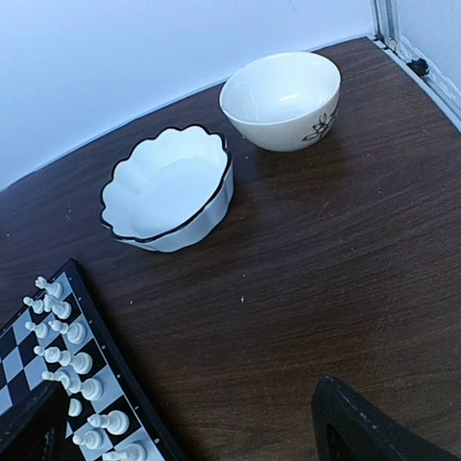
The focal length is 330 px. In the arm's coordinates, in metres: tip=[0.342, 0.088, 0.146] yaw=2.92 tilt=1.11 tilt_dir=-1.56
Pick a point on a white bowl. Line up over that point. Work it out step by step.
White bowl: at (279, 100)
Going straight down, the gripper lands at: (279, 416)
Offset right in the image ≈ 0.061 m
Offset up in the image ≈ 0.284 m
Image right, in the arm's axes = (cos(yaw), sin(yaw)) = (cos(2.92), sin(2.92)) = (-0.976, 0.220)
Image up, in the arm's axes = (-sin(yaw), cos(yaw)) = (-0.220, -0.976)
Move = offset right × image right + offset up × image up = 0.061 × (-0.976, 0.220) + 0.284 × (-0.220, -0.976) = (-0.122, -0.264) m
New position = tip + move = (0.342, 0.088) + (-0.122, -0.264) = (0.220, -0.176) m
Distance to move = √((-0.122)² + (-0.264)²) = 0.291 m
Already lined up (within 0.02 m)? 0.291 ≥ 0.02, so no
